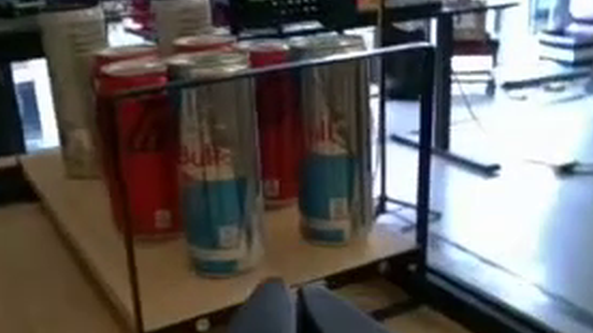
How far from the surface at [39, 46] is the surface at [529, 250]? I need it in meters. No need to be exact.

about 1.96 m

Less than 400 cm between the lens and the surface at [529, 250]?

yes

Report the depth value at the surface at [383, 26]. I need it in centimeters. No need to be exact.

about 280 cm

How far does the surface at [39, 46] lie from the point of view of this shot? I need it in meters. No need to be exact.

about 1.13 m

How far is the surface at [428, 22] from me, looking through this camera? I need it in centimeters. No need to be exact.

about 335 cm

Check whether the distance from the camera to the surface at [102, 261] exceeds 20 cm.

yes

